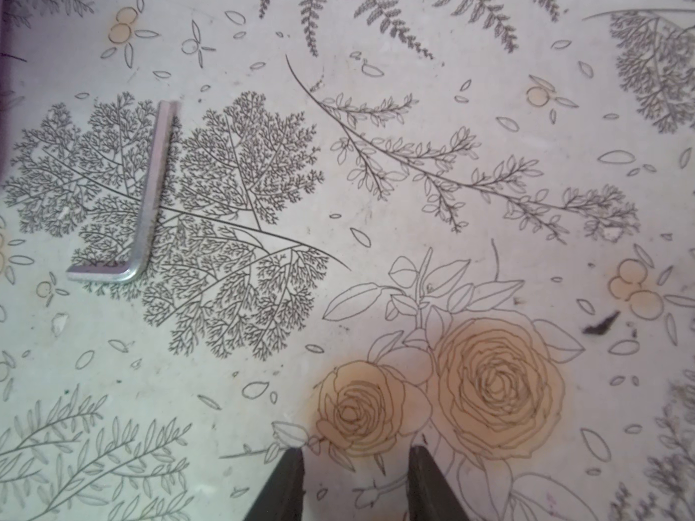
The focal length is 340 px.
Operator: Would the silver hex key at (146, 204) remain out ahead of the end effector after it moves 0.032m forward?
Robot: Yes
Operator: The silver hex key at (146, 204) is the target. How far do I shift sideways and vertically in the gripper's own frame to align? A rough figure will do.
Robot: 7cm left, 6cm up
